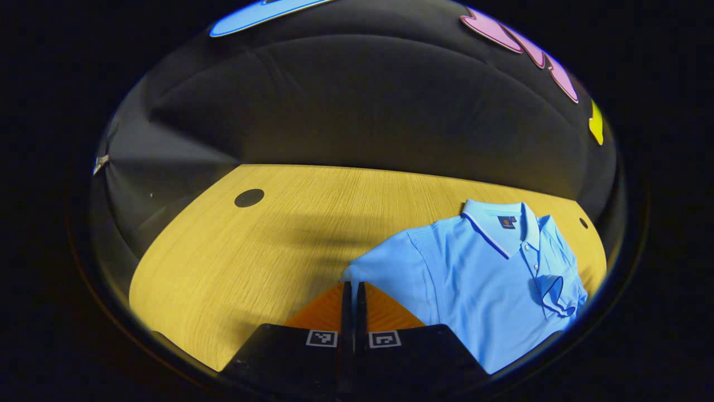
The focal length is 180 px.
Q: Depth check: which is nearer the camera, the spot at pixel (256, 298) or the spot at pixel (464, 132)?
A: The spot at pixel (256, 298)
Q: Depth check: which is nearer the camera, the spot at pixel (360, 75) or the spot at pixel (478, 231)?
A: The spot at pixel (360, 75)
Q: Depth check: which is nearer the camera, the spot at pixel (424, 138) or the spot at pixel (321, 75)?
A: The spot at pixel (321, 75)
Q: Need depth of the spot at pixel (489, 170) from the camera. I need it in centimetres.
A: 26.5 cm
